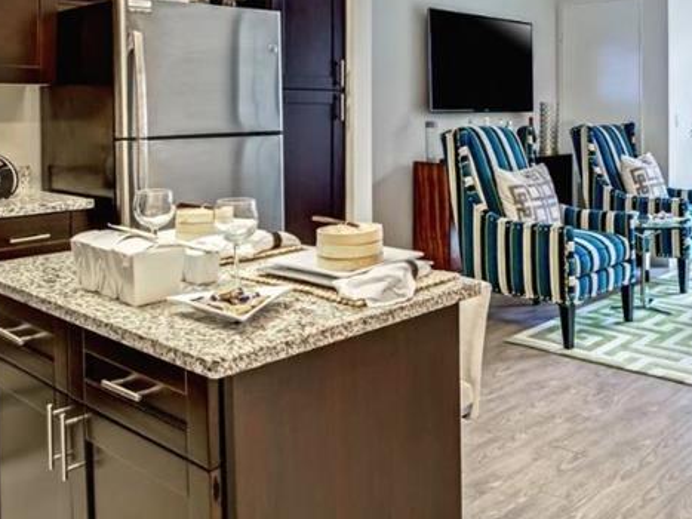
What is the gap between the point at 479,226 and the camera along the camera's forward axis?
4687 millimetres

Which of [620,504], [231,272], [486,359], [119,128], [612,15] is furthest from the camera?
[612,15]

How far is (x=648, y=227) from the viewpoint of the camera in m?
4.83

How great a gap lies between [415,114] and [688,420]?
314 centimetres

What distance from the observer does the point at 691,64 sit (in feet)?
21.4

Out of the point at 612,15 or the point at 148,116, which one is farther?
the point at 612,15

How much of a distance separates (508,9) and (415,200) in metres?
1.87

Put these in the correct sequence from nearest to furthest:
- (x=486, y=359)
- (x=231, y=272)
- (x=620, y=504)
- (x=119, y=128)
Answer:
1. (x=231, y=272)
2. (x=620, y=504)
3. (x=119, y=128)
4. (x=486, y=359)

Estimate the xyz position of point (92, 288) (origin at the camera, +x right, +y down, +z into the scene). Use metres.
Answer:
(-0.53, 0.06, 1.86)

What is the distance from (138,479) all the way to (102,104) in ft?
6.61

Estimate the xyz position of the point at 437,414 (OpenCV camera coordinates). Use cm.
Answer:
(20, 33, 180)

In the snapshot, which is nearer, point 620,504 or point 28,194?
point 620,504

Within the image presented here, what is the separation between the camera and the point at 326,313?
1.60 metres

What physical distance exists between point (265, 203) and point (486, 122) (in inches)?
120

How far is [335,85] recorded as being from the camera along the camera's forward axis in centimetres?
408

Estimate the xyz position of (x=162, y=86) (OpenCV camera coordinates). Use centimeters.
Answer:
(-70, -68, 331)

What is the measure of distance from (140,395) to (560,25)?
6142 millimetres

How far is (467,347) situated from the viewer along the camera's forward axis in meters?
2.08

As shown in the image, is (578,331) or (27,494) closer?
(27,494)

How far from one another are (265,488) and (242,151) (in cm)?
231

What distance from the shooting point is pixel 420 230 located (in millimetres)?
5805

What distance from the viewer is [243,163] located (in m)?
3.64

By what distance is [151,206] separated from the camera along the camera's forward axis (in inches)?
79.4
